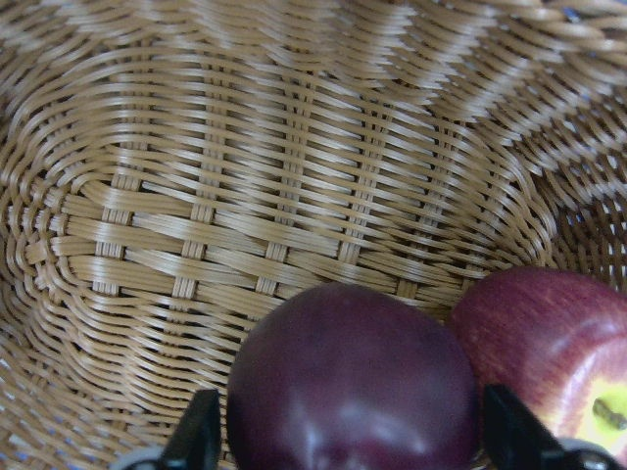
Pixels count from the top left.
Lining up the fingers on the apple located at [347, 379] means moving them 0 cm left and 2 cm up.
